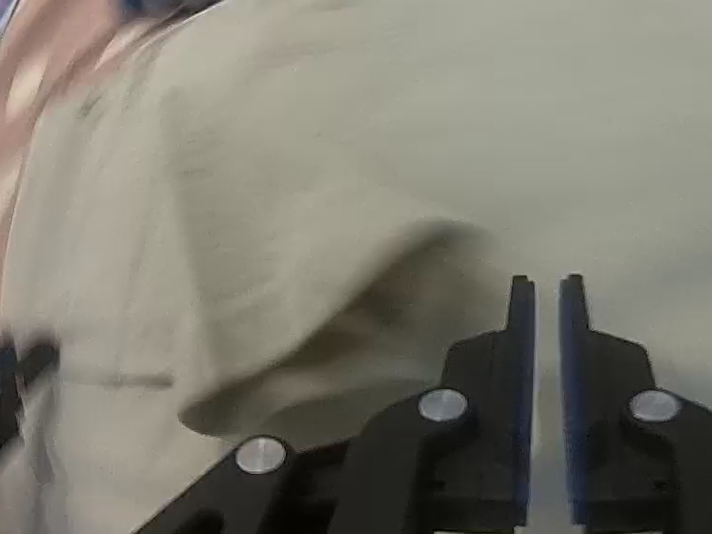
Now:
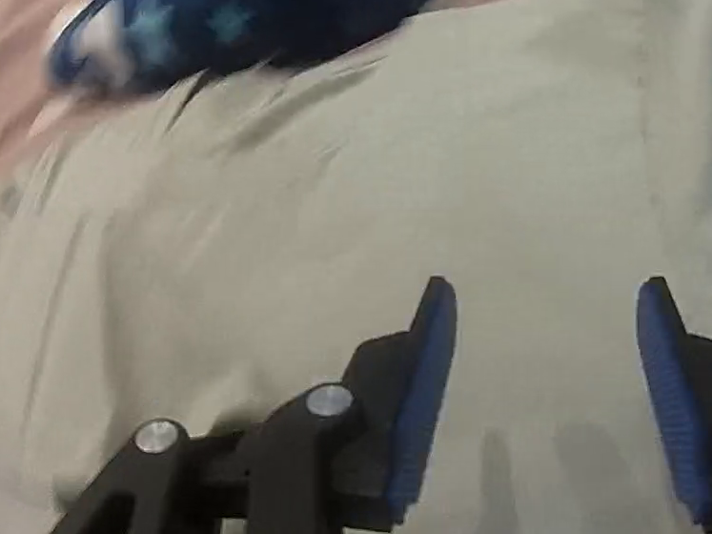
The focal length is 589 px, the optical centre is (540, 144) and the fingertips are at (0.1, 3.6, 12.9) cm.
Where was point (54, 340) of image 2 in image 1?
[153, 228]
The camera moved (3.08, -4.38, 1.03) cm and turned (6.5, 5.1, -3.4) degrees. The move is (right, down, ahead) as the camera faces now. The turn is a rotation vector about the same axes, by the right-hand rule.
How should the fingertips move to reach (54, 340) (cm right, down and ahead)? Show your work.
Same point in image 1: (153, 228)
Lens distortion: too large to triangulate
Depth by eye ≈ 18.9 cm
Right of the camera ≈ -22.4 cm
Down from the camera ≈ 9.1 cm
Offset = (right, down, depth) - fingertips = (-22.4, 9.1, 18.9) - (0.1, 3.6, 12.9) = (-22.5, 5.5, 6.0) cm
Between the fingers? no
